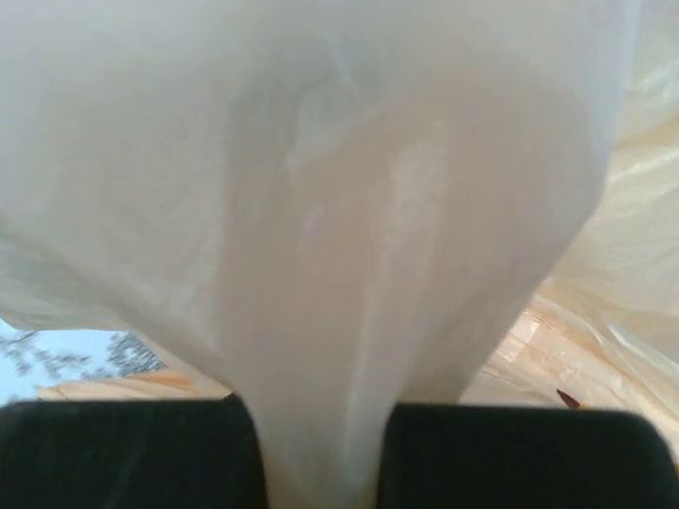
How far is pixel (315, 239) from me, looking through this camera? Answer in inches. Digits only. 7.4
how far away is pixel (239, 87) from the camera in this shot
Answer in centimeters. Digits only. 20.6
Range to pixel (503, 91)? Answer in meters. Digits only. 0.206
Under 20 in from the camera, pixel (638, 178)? yep
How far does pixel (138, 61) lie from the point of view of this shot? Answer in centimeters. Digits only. 20.8
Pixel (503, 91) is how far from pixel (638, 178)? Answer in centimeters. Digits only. 7.7
